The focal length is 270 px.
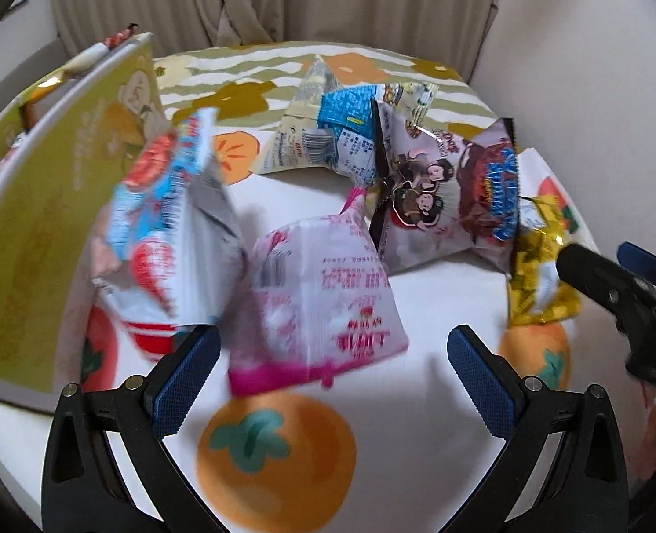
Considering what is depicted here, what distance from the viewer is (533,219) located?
0.513ft

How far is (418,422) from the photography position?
0.13m

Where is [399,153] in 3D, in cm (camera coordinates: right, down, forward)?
(4.1, -6.4, 14.1)

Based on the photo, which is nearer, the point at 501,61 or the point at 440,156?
the point at 440,156

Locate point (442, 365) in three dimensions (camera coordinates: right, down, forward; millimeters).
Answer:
(70, 62, 149)

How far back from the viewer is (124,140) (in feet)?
0.51

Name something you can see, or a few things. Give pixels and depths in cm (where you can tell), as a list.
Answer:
- white persimmon-print cloth (423, 297): 17.0 cm
- blue panel (330, 125): 15.2 cm
- yellow-green box (57, 198)

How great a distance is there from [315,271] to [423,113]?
15.1 cm

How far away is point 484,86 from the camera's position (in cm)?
84.7

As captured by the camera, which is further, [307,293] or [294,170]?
[294,170]

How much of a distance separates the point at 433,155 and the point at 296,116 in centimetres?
9.7

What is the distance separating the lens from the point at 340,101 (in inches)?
5.73

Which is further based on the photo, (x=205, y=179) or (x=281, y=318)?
(x=281, y=318)

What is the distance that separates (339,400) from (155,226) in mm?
123

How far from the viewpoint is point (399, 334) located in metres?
0.14

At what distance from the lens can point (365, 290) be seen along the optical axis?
0.13 m

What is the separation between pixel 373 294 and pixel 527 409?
0.09m

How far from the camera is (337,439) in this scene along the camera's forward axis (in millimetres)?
126
